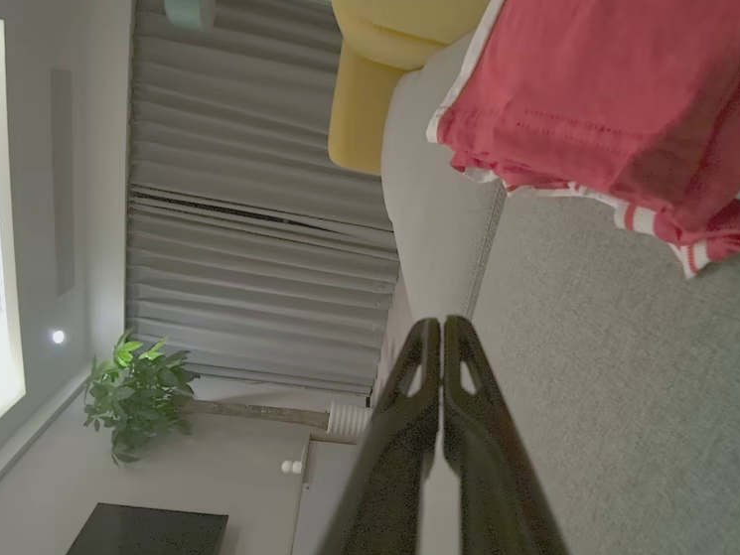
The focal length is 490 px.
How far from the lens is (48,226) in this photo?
3.393m

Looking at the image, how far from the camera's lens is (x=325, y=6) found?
3.359 meters

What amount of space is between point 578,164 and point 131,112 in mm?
4010

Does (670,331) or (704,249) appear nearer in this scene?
(704,249)

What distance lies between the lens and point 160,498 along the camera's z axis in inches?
119.14

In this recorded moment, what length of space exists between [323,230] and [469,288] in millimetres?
3306

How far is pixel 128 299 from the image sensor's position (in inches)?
159.30

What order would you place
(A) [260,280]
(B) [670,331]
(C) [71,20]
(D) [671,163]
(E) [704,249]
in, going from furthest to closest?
(A) [260,280], (C) [71,20], (B) [670,331], (E) [704,249], (D) [671,163]

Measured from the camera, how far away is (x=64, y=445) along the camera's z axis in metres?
3.351

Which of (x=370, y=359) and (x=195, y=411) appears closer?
(x=195, y=411)

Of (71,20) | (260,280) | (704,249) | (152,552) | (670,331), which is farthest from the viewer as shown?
(260,280)

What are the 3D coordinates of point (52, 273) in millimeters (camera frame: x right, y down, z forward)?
(-2088, -22, 3509)

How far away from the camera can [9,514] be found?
2.831 m

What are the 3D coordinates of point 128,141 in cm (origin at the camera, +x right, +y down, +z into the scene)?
(-165.6, -94.1, 365.0)

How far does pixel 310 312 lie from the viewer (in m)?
4.073

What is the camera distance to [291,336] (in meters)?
4.145

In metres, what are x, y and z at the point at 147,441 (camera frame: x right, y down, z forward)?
(-1.477, 1.103, 3.446)

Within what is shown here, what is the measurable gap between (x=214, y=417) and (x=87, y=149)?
6.753 ft

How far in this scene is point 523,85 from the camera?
0.548 feet

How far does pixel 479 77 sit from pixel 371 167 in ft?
8.862

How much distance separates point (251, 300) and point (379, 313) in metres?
1.018

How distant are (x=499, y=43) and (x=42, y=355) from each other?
4.078 metres
